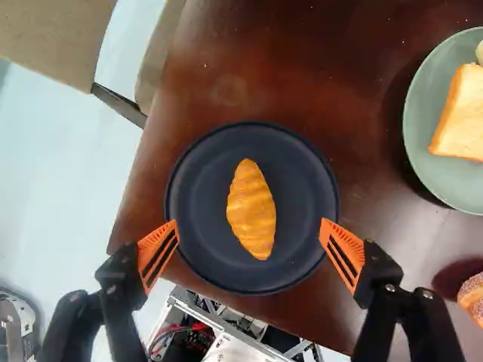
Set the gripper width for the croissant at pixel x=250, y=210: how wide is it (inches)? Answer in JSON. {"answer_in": 2.6}
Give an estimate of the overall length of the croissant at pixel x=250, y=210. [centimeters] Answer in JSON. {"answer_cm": 13.0}
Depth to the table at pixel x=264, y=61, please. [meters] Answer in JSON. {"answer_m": 0.259}
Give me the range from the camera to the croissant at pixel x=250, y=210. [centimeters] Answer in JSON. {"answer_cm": 23.1}
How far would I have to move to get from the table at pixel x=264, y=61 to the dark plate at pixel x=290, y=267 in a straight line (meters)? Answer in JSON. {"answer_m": 0.306}
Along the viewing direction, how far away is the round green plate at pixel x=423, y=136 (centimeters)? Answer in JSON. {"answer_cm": 24.0}
